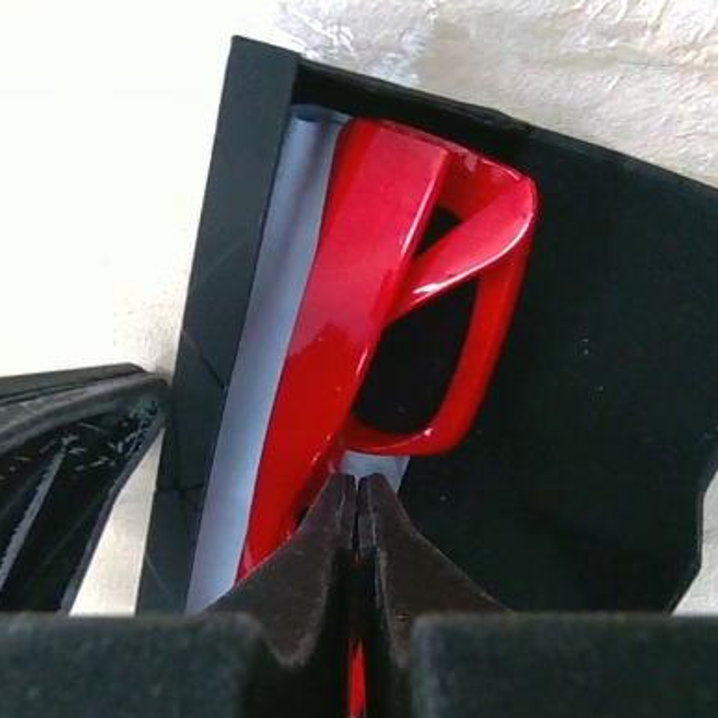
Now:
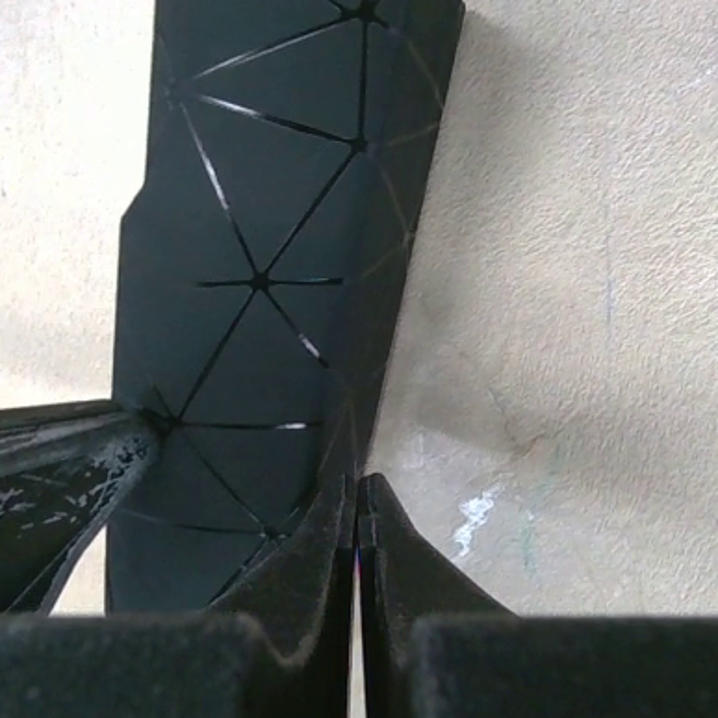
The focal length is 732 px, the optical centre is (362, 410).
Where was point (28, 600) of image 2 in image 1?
moved
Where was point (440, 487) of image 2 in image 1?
hidden
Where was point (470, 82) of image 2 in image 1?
hidden
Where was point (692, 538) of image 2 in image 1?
hidden
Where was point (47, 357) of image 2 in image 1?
hidden
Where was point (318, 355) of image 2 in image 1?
moved
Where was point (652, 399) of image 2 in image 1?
hidden
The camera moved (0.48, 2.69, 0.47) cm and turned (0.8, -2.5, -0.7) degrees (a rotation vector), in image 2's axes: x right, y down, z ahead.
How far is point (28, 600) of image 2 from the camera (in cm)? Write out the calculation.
Same point in image 1: it moved, so can't triangulate
Estimated depth: about 13.9 cm
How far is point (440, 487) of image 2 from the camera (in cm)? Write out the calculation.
Same point in image 1: hidden, so can't triangulate
Estimated depth: about 17.3 cm
